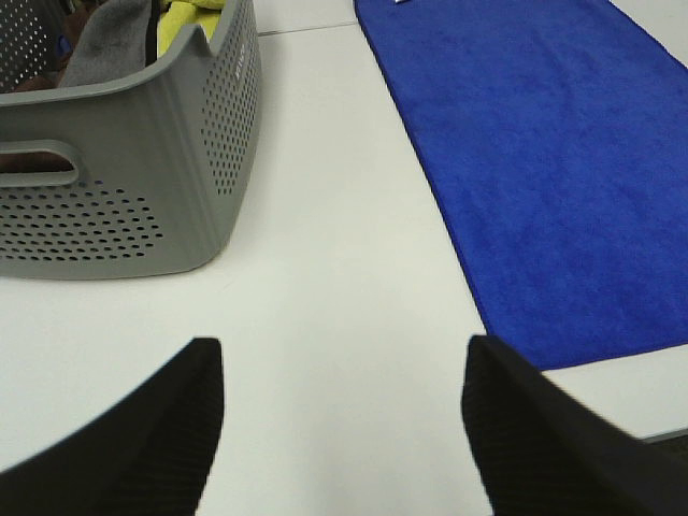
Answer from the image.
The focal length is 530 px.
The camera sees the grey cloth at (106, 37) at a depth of 70 centimetres.
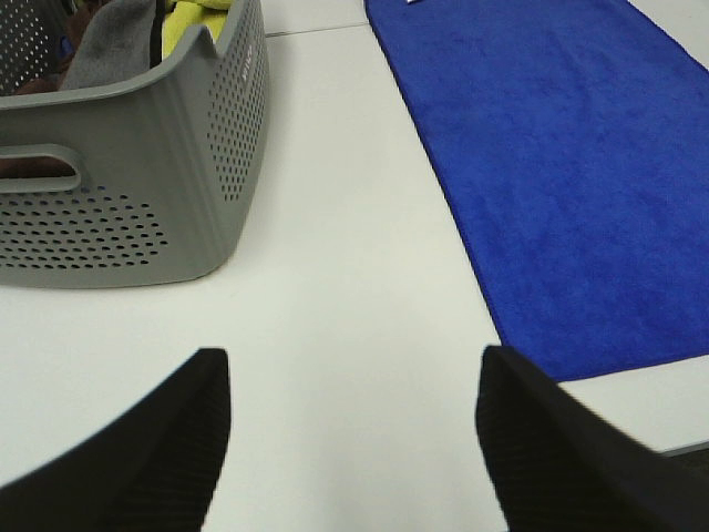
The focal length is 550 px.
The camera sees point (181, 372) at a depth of 10 centimetres.
